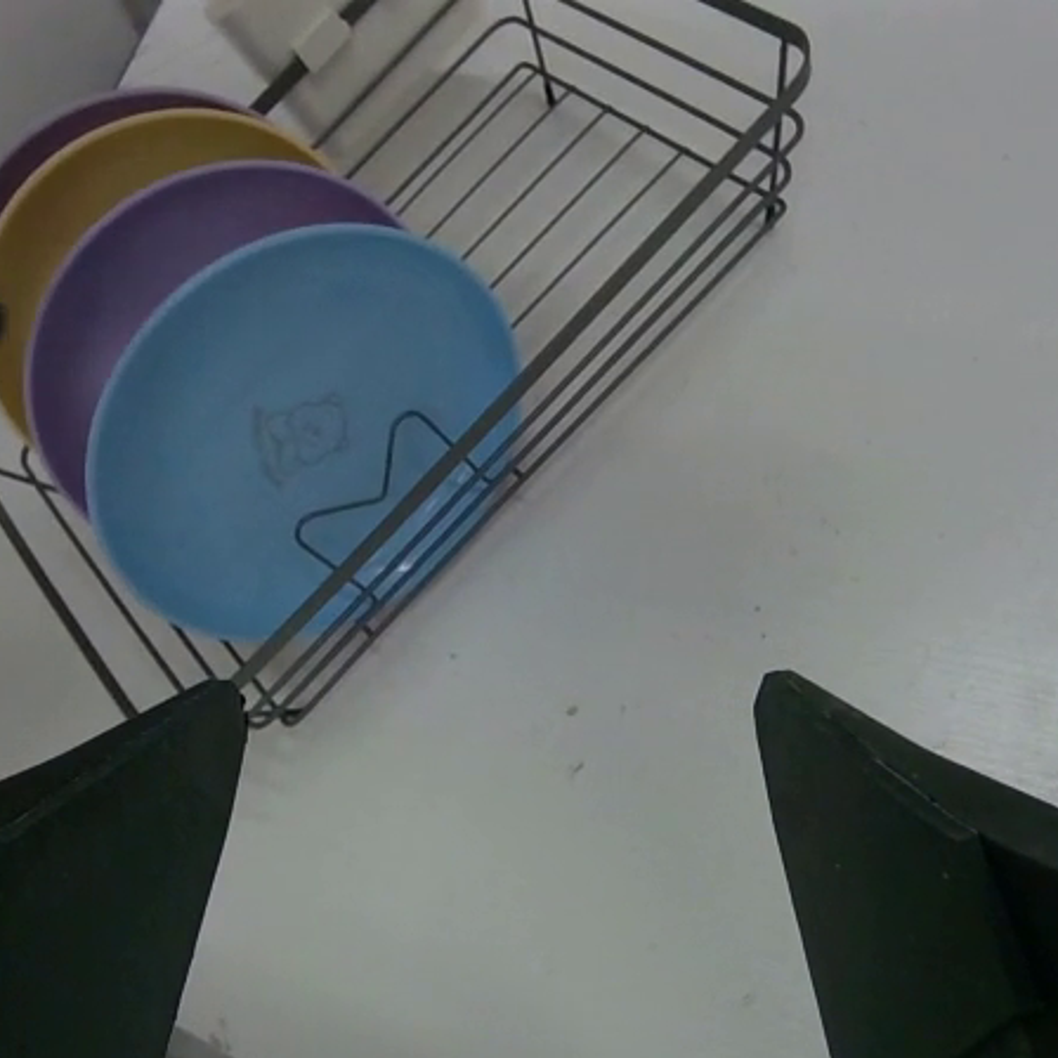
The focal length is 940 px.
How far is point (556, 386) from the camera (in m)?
0.481
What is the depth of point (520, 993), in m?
0.406
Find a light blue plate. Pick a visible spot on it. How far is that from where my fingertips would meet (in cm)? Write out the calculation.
Where the fingertips would meet: pixel (498, 694), depth ≈ 14.9 cm
Light blue plate: pixel (305, 426), depth ≈ 40.0 cm
Ahead = object depth - fingertip depth = 40.0 - 14.9 = 25.1 cm
Right of the fingertips ≈ -9.1 cm
Down from the fingertips ≈ -8.2 cm
Distance = √(ahead² + right² + down²) = √(25.1² + (-9.1)² + (-8.2)²) = 27.9 cm
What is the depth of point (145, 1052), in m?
0.110
